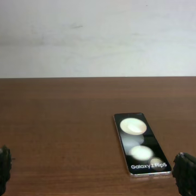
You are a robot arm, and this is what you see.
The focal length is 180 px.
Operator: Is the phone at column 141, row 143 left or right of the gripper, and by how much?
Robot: right 8.8 centimetres
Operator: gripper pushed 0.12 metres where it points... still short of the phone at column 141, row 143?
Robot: yes
